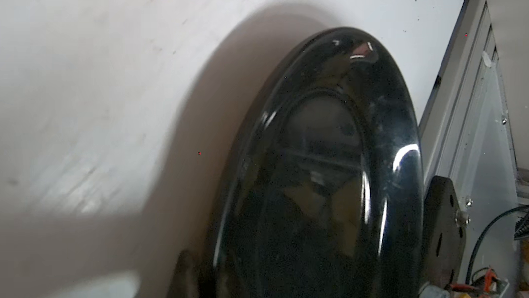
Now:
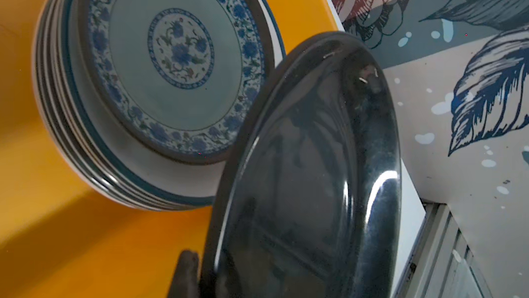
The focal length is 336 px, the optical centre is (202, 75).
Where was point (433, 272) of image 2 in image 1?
[461, 88]
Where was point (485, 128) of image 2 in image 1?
out of view
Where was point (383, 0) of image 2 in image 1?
out of view
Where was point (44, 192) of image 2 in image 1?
out of view
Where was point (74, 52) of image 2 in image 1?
out of view
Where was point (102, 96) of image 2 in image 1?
out of view
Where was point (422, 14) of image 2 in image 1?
out of view
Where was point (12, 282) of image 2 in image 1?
out of view
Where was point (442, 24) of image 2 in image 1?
out of view
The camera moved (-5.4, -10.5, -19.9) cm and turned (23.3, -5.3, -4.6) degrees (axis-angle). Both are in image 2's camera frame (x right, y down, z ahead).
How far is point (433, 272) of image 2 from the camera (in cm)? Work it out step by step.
Same point in image 1: (461, 88)
Lens distortion: small, but non-square pixels can throw off triangulation
Estimated depth ≈ 44.5 cm
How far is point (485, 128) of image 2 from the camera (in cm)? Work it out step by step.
Same point in image 1: out of view, so can't triangulate
Estimated depth ≈ 44.3 cm
